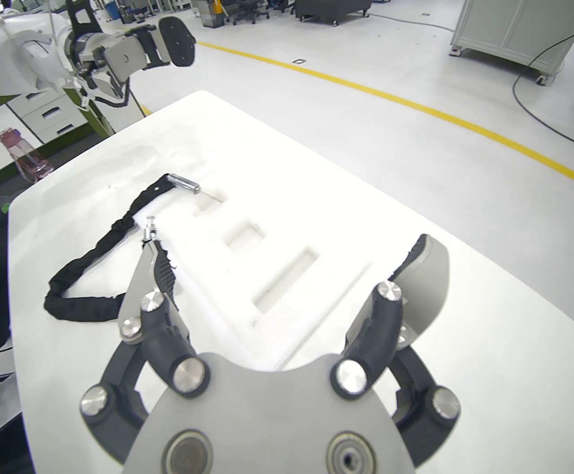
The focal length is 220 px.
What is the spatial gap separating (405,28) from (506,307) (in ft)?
13.003

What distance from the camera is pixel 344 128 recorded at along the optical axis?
148.1 cm

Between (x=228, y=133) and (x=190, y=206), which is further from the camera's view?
(x=228, y=133)

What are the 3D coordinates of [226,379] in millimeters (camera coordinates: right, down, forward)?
(-14, 40, 58)

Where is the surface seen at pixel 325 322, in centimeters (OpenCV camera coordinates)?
(5.7, 11.0, 25.7)

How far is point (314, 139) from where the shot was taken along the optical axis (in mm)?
1452

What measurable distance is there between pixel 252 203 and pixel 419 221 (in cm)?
25.0

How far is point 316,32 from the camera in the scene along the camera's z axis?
2.844m

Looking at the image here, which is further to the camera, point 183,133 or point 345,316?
point 183,133

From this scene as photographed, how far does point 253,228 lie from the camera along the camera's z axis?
30.8cm

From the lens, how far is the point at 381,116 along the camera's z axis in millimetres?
1518

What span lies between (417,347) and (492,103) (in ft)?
7.424

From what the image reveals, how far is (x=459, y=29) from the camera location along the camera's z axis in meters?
1.798

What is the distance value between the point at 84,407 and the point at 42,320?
393mm

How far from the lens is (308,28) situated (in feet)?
9.854

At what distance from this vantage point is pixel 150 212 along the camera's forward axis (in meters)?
0.338

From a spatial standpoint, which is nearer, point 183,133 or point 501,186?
point 183,133

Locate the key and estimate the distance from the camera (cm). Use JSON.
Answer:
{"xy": [210, 195], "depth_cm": 35.0}

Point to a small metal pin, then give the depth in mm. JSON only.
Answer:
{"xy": [150, 226], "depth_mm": 321}
